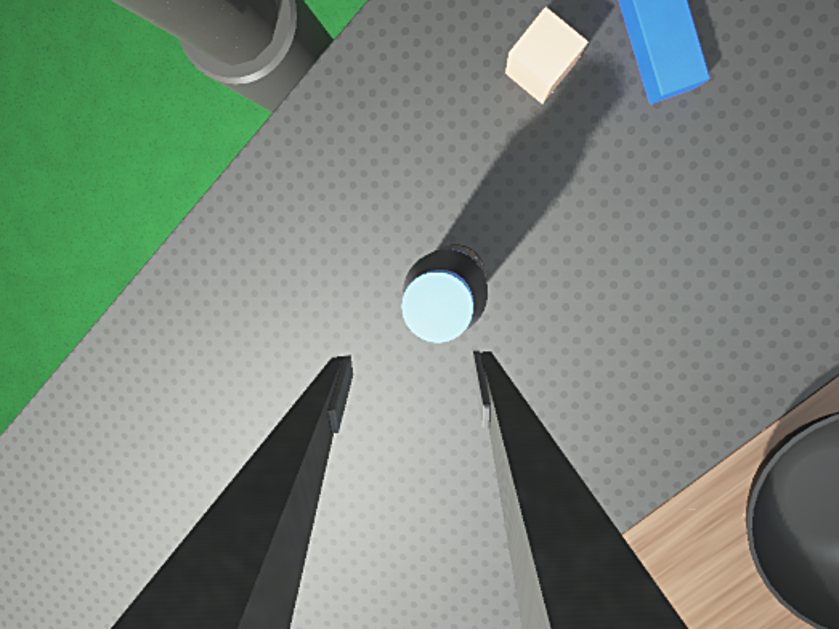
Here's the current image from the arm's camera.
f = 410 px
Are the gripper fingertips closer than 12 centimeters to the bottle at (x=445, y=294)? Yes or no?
Yes
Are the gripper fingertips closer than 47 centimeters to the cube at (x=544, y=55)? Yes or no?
Yes
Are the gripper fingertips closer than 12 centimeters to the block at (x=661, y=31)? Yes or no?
No
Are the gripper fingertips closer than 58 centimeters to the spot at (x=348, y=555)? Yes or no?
Yes
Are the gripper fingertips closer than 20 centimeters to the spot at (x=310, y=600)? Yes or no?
No
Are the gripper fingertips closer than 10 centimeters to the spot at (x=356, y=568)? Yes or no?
No
